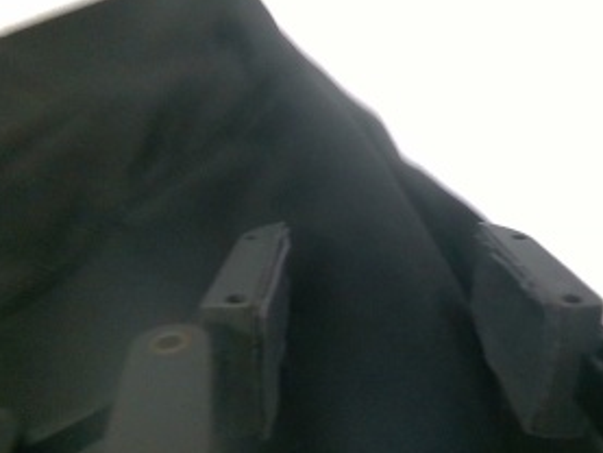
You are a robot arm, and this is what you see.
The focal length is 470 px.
Taking depth into account, the spot at pixel (310, 332) and the spot at pixel (543, 377) are 5.8 cm apart.
Ranking the spot at pixel (447, 432) and the spot at pixel (310, 332) by depth, the farther comes out as the spot at pixel (310, 332).
The spot at pixel (451, 120) appears at a camera distance of 16.2 cm.
